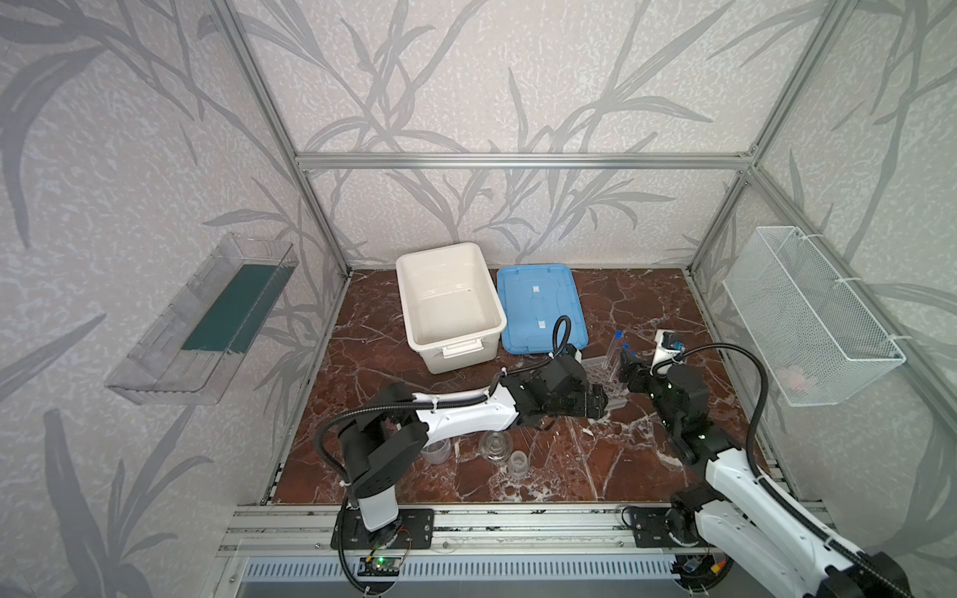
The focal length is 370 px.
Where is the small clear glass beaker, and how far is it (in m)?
(519, 469), 0.822 m
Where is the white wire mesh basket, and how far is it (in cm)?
(818, 337), 64.5 cm
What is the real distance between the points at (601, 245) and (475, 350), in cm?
60.8
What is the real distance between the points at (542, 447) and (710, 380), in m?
0.49
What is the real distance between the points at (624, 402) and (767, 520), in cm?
42.8
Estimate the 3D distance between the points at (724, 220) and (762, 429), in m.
0.59
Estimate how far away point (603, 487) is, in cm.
81.0
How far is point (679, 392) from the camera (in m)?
0.61
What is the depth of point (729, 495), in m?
0.55
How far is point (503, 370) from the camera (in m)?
0.67
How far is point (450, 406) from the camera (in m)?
0.51
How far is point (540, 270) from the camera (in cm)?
122.5
